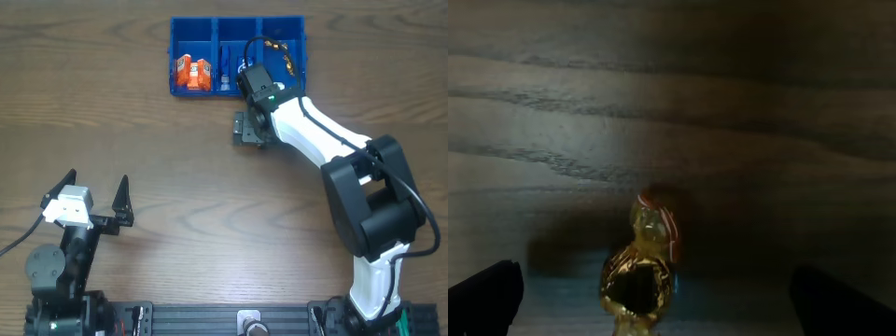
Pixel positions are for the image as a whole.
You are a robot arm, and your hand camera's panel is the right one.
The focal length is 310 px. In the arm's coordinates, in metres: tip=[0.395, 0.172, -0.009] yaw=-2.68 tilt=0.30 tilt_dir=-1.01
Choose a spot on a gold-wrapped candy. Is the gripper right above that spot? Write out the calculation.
Gold-wrapped candy: pixel (640, 267)
Going straight down, the gripper lands at: (660, 264)
Offset right in the image ≈ -0.006 m
Offset up in the image ≈ 0.004 m
Image right, in the arm's axes = (cos(yaw), sin(yaw)) = (cos(-2.68), sin(-2.68)) = (-0.895, -0.445)
Image up, in the arm's axes = (-sin(yaw), cos(yaw)) = (0.445, -0.895)
Move = offset right × image right + offset up × image up = -0.006 × (-0.895, -0.445) + 0.004 × (0.445, -0.895) = (0.007, -0.001) m
Target = tip + move = (0.395, 0.172) + (0.007, -0.001) = (0.402, 0.171) m
Distance to move = √(0.007² + (-0.001)²) = 0.007 m
Lined up (within 0.02 m)? 0.007 < 0.02, so yes
